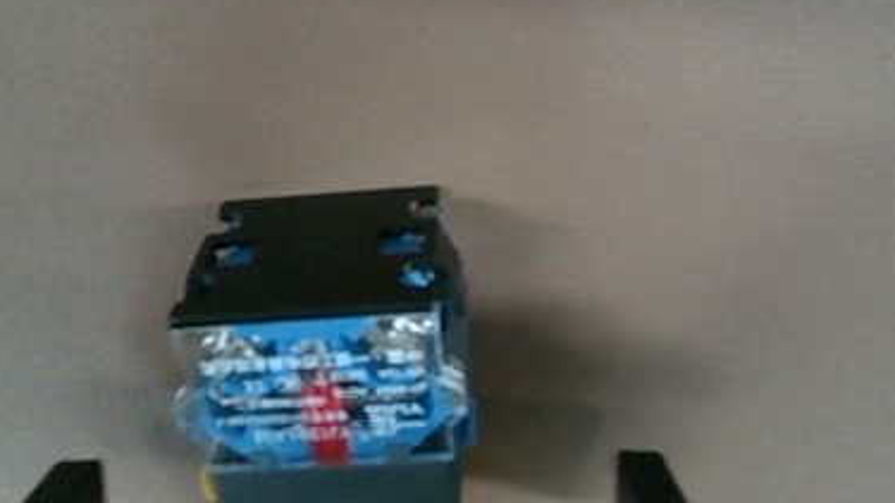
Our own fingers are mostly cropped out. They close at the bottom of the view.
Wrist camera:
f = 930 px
[request] To reach the yellow button located at [330, 392], how far do I go left or right, up or down, forward or back? Measure in m. Roughly is fine.
[reply] left 0.00, up 0.03, back 0.05
